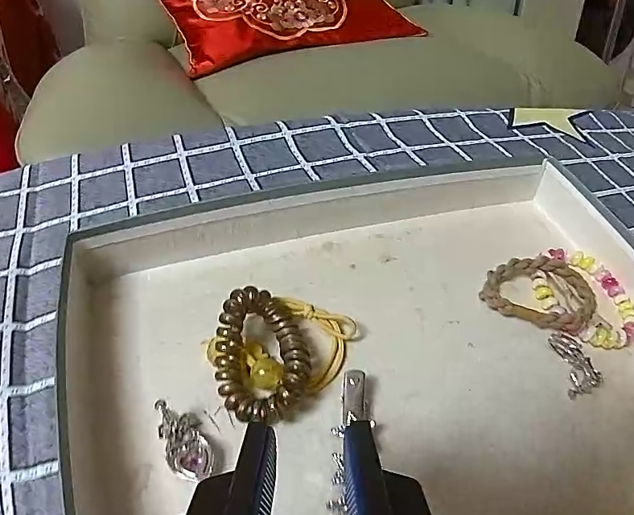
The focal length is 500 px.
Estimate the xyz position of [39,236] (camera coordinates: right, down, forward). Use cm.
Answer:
(-17.2, -1.6, 27.5)

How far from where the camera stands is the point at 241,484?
0.295ft

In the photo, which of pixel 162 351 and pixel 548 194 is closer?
pixel 162 351

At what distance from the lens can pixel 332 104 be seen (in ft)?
2.039

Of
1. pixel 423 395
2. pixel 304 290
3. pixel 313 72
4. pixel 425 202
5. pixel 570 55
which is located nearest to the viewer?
pixel 423 395

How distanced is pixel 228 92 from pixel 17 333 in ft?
1.711

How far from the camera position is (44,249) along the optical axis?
266mm

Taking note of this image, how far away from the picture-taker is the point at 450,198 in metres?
0.289

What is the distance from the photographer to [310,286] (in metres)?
0.243

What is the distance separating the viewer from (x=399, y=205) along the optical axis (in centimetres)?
27.9

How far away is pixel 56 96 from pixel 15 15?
626mm

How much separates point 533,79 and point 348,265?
64.2cm

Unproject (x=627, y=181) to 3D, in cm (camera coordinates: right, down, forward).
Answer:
(25.8, -7.0, 35.5)

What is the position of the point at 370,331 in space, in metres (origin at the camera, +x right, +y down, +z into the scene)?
(0.024, 0.034, 0.224)

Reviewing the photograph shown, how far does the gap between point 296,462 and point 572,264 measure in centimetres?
19.6

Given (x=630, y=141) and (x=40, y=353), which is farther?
(x=630, y=141)

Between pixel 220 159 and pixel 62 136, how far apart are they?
0.915 feet

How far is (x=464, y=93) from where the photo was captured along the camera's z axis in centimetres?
66.3

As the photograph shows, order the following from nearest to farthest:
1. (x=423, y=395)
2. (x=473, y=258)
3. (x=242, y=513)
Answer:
(x=242, y=513), (x=423, y=395), (x=473, y=258)

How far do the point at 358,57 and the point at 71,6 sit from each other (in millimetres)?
1006

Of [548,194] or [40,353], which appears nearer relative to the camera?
[40,353]

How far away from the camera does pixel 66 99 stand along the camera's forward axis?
55.3 cm

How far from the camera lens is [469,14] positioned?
0.922 meters
